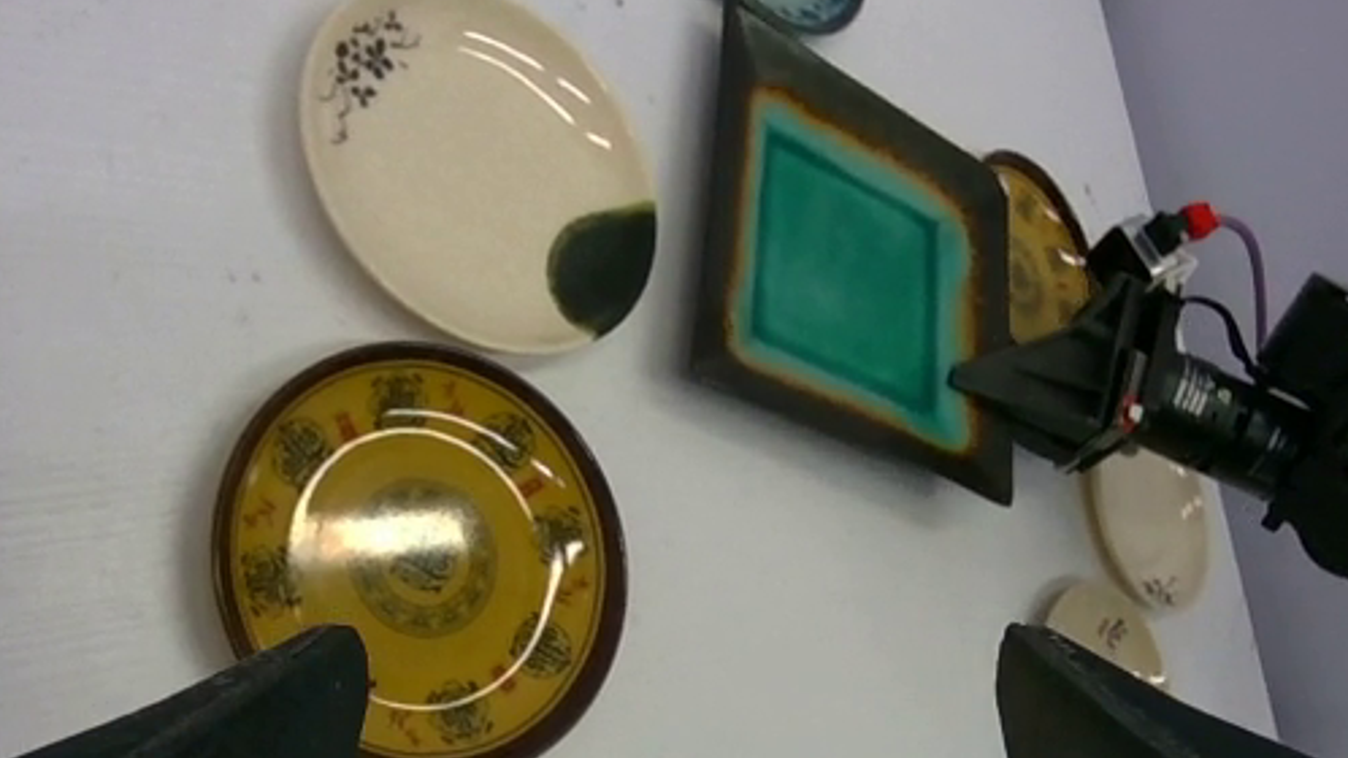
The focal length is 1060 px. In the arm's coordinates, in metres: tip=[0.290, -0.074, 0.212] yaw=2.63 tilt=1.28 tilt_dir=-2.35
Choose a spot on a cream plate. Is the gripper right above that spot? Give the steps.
Cream plate: at (480, 174)
Where the gripper would land: (213, 752)
Error right in the image ≈ 0.066 m
Error up in the image ≈ 0.219 m
Image right, in the arm's axes = (cos(yaw), sin(yaw)) = (cos(2.63), sin(2.63)) = (-0.872, 0.490)
Image up, in the arm's axes = (-sin(yaw), cos(yaw)) = (-0.490, -0.872)
Move = error right · image right + error up · image up = 0.066 · (-0.872, 0.490) + 0.219 · (-0.490, -0.872) = (-0.165, -0.159) m
New position = tip + move = (0.290, -0.074) + (-0.165, -0.159) = (0.125, -0.233) m
Length of the move = √((-0.165)² + (-0.159)²) = 0.229 m
Lined up (within 0.02 m)? 0.229 ≥ 0.02, so no
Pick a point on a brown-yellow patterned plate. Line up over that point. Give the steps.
Brown-yellow patterned plate: at (415, 499)
Where the gripper would land: (213, 752)
Error right in the image ≈ 0.053 m
Error up in the image ≈ 0.087 m
Image right, in the arm's axes = (cos(yaw), sin(yaw)) = (cos(2.63), sin(2.63)) = (-0.872, 0.490)
Image up, in the arm's axes = (-sin(yaw), cos(yaw)) = (-0.490, -0.872)
Move = error right · image right + error up · image up = 0.053 · (-0.872, 0.490) + 0.087 · (-0.490, -0.872) = (-0.089, -0.050) m
New position = tip + move = (0.290, -0.074) + (-0.089, -0.050) = (0.201, -0.124) m
Length of the move = √((-0.089)² + (-0.050)²) = 0.102 m
Lined up before the move (within 0.02 m)? 0.102 ≥ 0.02, so no
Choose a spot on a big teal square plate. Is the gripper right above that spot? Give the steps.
Big teal square plate: at (854, 282)
Where the gripper would land: (213, 752)
Error right in the image ≈ 0.273 m
Error up in the image ≈ 0.247 m
Image right, in the arm's axes = (cos(yaw), sin(yaw)) = (cos(2.63), sin(2.63)) = (-0.872, 0.490)
Image up, in the arm's axes = (-sin(yaw), cos(yaw)) = (-0.490, -0.872)
Move = error right · image right + error up · image up = 0.273 · (-0.872, 0.490) + 0.247 · (-0.490, -0.872) = (-0.359, -0.082) m
New position = tip + move = (0.290, -0.074) + (-0.359, -0.082) = (-0.069, -0.156) m
Length of the move = √((-0.359)² + (-0.082)²) = 0.368 m
Lined up (within 0.02 m)? 0.368 ≥ 0.02, so no
